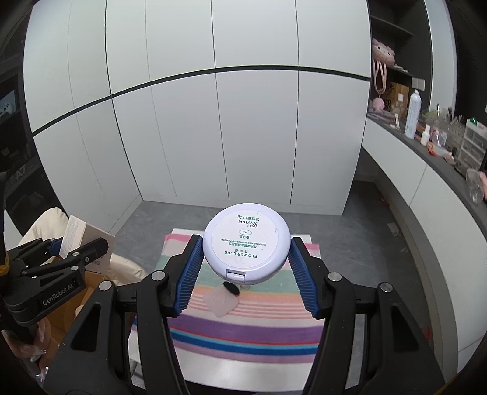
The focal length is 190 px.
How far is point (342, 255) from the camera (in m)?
1.053
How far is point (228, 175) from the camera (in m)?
1.324
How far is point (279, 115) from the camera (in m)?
1.017
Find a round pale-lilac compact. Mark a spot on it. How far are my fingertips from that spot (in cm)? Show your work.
Where the fingertips would meet: at (245, 243), depth ~ 12.9 cm
Round pale-lilac compact: at (247, 246), depth ~ 10.7 cm
Forward = object depth - fingertip depth = 10.7 - 12.9 = -2.2 cm
Right of the fingertips ~ 0.0 cm
Down from the fingertips ~ -0.5 cm
Total distance = sqrt(forward**2 + right**2 + down**2) = sqrt((-2.2)**2 + 0.0**2 + (-0.5)**2) = 2.3 cm
